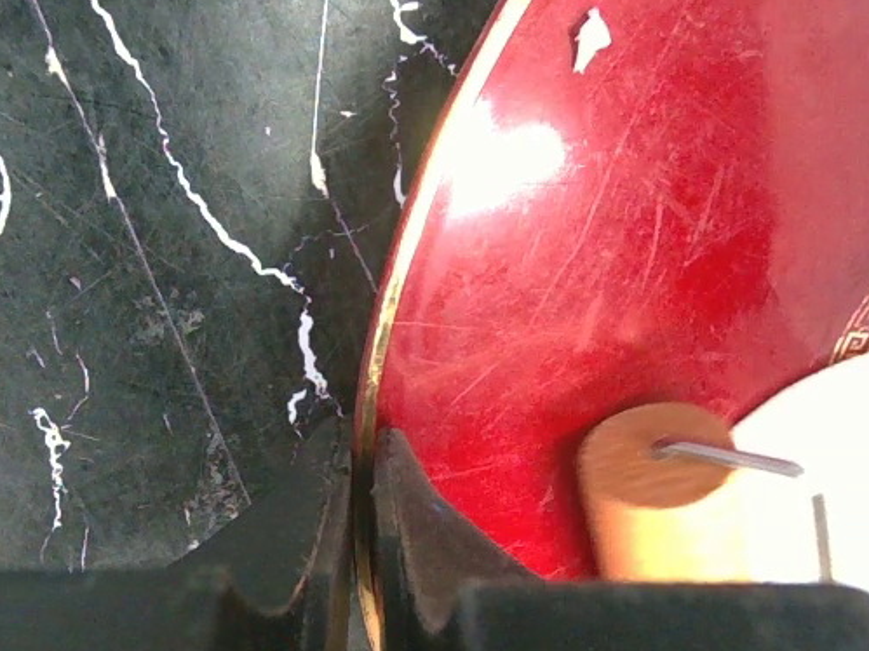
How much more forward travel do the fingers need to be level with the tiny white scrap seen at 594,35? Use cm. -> 3.5 cm
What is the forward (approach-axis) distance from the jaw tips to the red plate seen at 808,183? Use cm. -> 3.6 cm
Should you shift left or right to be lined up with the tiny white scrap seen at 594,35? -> right
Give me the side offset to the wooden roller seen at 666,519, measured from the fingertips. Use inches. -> right: 2.3 in
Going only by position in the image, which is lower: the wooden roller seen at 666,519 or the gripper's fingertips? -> the wooden roller seen at 666,519
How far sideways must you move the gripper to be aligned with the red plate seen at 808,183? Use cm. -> right: 8.7 cm
